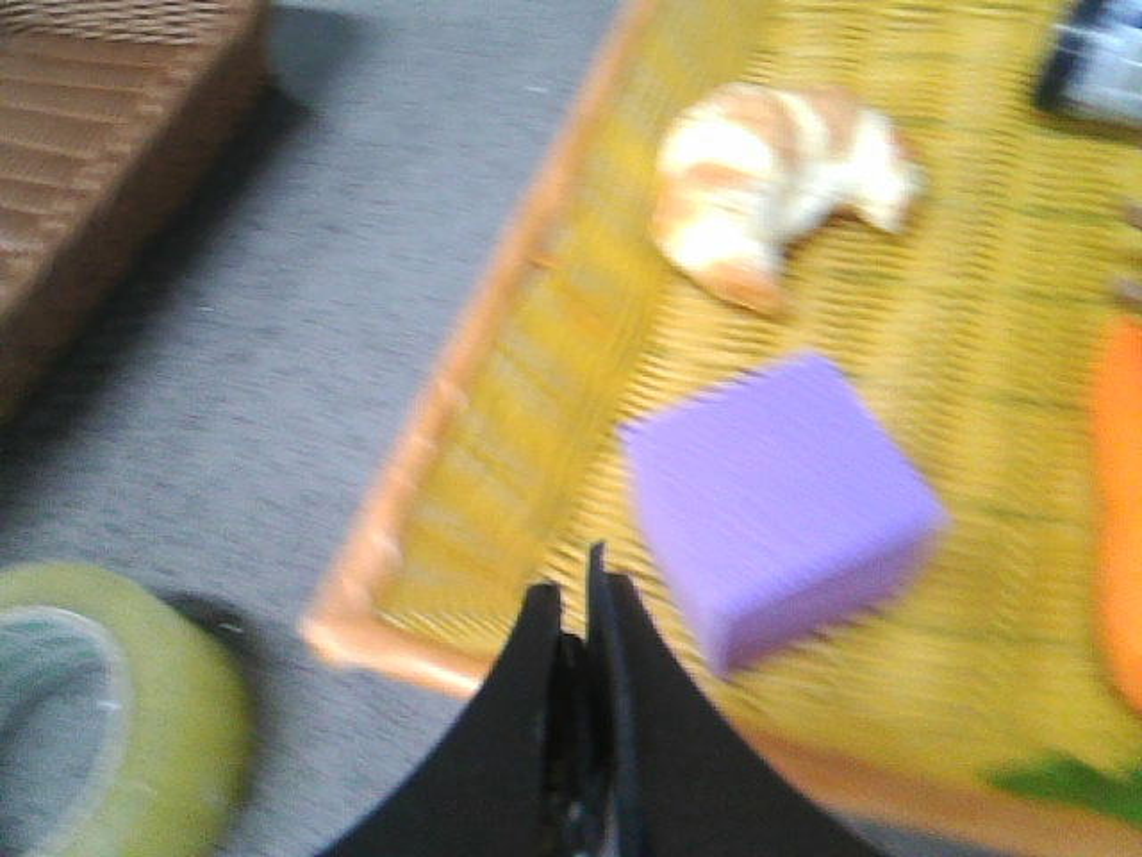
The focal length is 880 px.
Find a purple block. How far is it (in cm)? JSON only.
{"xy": [775, 509], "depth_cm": 22.2}
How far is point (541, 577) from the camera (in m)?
0.290
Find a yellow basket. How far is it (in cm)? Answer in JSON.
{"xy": [455, 465], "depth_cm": 25.9}
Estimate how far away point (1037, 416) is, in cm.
29.9
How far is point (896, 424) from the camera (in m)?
0.304
